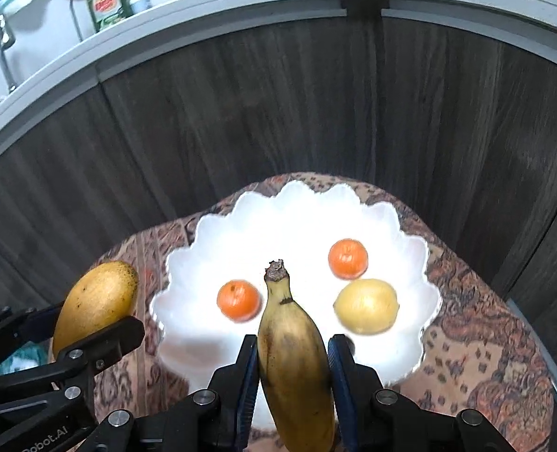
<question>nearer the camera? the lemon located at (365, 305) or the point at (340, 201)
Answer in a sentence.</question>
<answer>It looks like the lemon located at (365, 305) is nearer.</answer>
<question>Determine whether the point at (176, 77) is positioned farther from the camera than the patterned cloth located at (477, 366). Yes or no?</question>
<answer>Yes</answer>
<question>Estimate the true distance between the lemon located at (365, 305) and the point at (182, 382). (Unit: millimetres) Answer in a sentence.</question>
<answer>The distance is about 212 mm.</answer>
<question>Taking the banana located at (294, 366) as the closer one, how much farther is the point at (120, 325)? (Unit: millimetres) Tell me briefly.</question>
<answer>Around 34 mm deeper.</answer>
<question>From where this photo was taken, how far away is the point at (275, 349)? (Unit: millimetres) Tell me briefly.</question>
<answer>96 mm from the camera.</answer>
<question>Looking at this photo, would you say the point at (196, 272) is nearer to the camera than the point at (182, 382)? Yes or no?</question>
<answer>No</answer>
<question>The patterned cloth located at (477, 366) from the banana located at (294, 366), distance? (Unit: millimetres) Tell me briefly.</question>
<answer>Straight line: 249 mm.</answer>
